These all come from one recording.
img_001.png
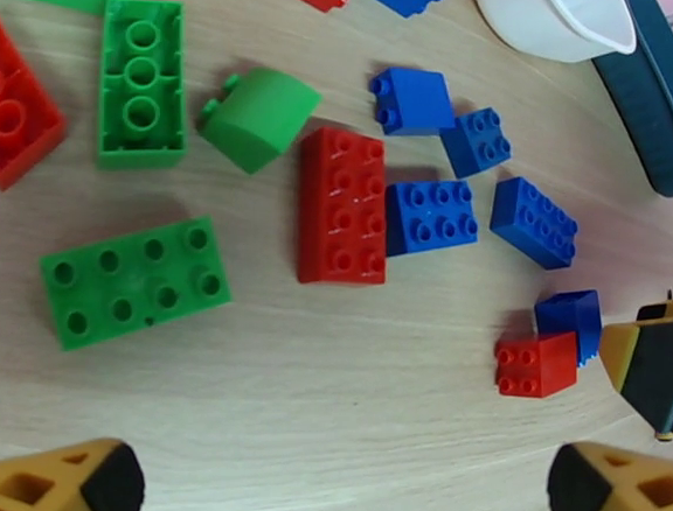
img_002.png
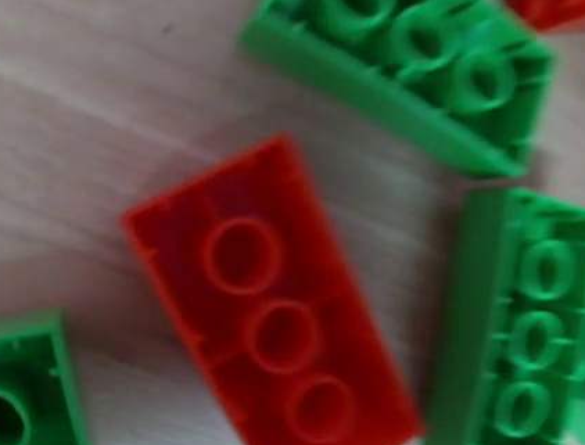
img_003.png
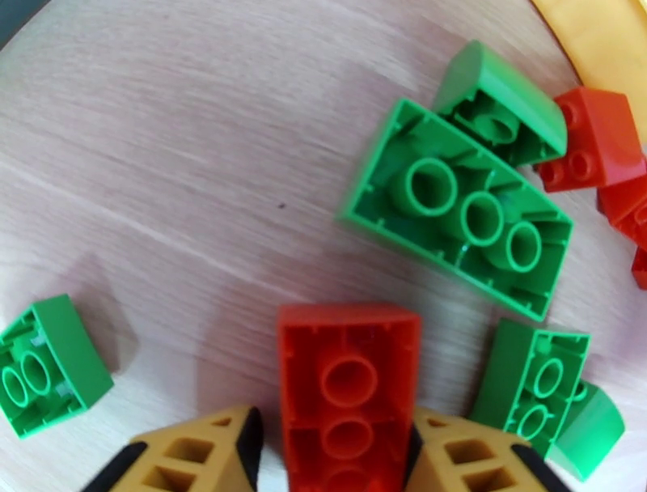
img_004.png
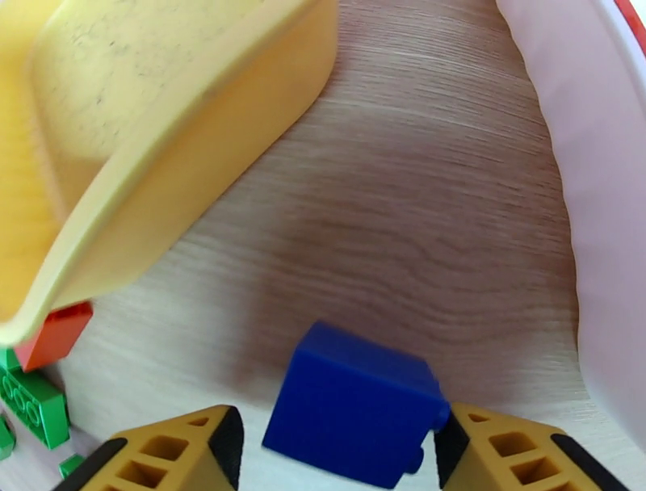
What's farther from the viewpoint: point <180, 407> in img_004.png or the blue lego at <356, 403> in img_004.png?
Point <180, 407> in img_004.png.
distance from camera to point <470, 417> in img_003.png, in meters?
About 0.100 metres.
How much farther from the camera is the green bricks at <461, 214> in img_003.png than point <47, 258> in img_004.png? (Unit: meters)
0.031 metres.
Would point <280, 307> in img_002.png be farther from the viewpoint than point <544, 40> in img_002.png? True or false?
False.
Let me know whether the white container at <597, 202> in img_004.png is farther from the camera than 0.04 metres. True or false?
True.
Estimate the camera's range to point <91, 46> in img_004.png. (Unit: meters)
About 0.114 metres.
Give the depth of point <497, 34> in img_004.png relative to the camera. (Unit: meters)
About 0.098 metres.
